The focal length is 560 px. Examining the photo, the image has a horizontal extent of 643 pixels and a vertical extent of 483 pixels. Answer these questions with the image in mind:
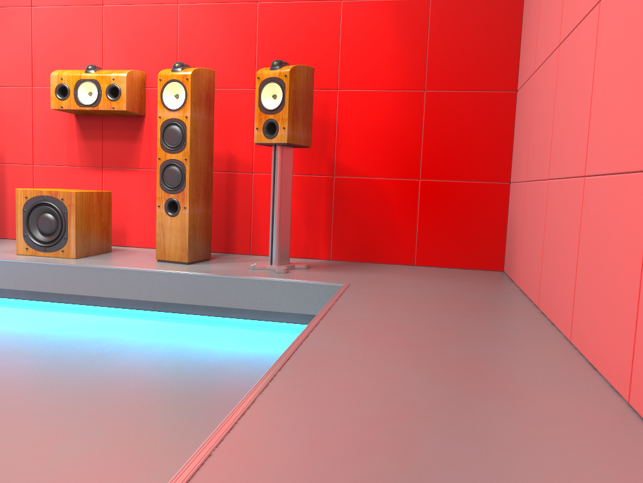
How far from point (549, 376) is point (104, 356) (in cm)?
162

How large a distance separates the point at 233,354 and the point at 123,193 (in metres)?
1.75

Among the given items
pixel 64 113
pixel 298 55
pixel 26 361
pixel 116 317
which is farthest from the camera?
pixel 64 113

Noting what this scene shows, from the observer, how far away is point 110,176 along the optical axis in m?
3.56

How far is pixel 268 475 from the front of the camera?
33.4 inches

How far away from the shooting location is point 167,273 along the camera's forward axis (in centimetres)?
268

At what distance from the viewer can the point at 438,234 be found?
3.21m

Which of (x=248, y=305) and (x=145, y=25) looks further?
(x=145, y=25)

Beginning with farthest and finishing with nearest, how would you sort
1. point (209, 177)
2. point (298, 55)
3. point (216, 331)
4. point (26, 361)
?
1. point (298, 55)
2. point (209, 177)
3. point (216, 331)
4. point (26, 361)

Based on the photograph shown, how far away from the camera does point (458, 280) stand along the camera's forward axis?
280 centimetres

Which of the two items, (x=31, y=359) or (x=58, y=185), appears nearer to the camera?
(x=31, y=359)

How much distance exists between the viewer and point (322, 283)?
8.35 ft

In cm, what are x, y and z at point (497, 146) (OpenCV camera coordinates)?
(98, -53, 310)

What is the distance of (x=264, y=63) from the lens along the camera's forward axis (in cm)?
330

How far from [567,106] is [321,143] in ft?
5.34

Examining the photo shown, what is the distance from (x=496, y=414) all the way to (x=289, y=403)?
1.37 feet

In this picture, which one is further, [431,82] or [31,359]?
[431,82]

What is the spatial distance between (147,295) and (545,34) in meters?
2.16

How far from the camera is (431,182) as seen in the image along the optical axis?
10.5ft

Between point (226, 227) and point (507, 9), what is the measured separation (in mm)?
2028

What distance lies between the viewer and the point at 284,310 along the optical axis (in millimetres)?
2594

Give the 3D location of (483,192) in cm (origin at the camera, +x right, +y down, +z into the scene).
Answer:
(91, -28, 314)

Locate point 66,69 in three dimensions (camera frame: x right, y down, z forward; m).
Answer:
(-1.63, -1.09, 3.55)
